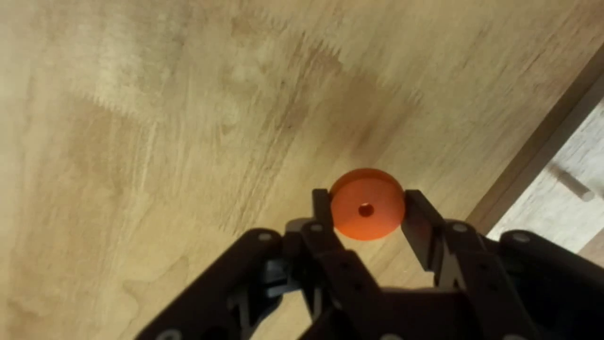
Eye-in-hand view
Give an estimate of the distance between the spot at <151, 207> and the spot at <12, 92>. Answer in centimetres. Digits only. Answer: 9.8
Point to the disc, then give the depth in centimetres. Answer: <366, 225>, 16.4 cm
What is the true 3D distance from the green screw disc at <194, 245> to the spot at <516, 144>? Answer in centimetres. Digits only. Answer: green screw disc not found
